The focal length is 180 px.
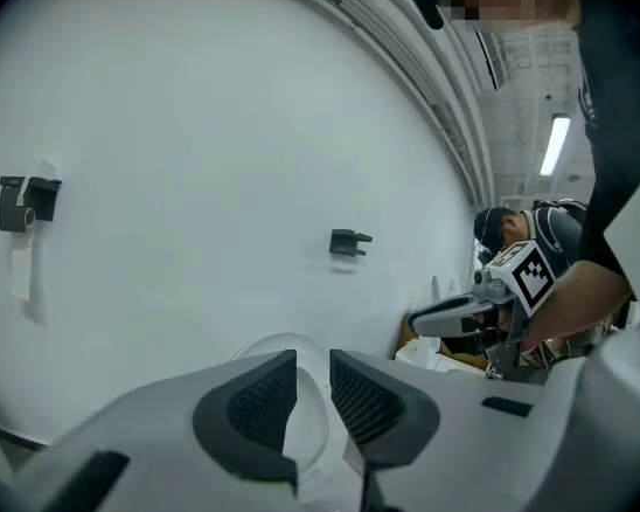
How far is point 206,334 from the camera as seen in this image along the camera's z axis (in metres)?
0.493

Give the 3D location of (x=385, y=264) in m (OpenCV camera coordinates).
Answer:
(0.414, 0.053, 1.071)

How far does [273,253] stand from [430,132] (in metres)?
2.117

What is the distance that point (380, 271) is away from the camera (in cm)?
104.0

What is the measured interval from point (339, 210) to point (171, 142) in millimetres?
693

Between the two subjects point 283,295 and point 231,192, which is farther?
point 283,295

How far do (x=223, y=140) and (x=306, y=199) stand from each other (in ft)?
1.209

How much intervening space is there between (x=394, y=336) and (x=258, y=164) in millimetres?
1422

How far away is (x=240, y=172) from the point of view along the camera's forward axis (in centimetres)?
53.0

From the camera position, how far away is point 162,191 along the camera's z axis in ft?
1.295

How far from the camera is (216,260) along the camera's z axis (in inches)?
20.12

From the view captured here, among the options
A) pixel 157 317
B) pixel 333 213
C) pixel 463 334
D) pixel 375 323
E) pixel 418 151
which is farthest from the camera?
pixel 418 151

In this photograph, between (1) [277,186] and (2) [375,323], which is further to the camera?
(2) [375,323]

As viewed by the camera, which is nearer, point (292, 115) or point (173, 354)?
point (173, 354)

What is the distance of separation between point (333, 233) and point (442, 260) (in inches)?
68.42

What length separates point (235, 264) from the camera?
0.547m

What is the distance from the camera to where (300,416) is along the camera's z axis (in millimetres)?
343

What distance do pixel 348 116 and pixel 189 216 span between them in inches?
35.43

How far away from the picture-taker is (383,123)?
998mm

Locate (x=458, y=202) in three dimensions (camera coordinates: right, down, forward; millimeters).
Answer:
(2119, -833, 2283)

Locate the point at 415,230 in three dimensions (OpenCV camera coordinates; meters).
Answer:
(0.754, -0.204, 1.308)

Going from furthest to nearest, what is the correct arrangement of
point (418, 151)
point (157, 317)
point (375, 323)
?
1. point (418, 151)
2. point (375, 323)
3. point (157, 317)

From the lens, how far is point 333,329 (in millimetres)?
837
